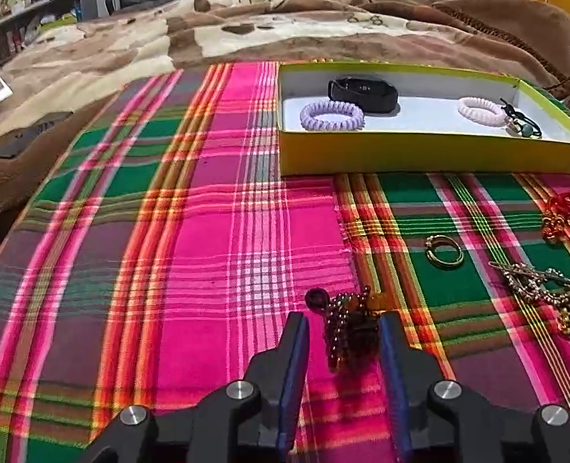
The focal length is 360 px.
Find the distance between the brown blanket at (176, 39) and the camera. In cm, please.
It's 72.9 centimetres away.
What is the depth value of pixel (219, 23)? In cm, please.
It's about 87.2 centimetres away.
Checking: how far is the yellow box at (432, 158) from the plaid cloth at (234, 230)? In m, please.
Roughly 0.144 metres in a straight line.
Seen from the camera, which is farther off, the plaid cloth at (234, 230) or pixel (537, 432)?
The plaid cloth at (234, 230) is further.
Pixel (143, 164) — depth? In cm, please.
Close to 26.3 centimetres.
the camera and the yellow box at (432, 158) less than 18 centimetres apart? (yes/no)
No
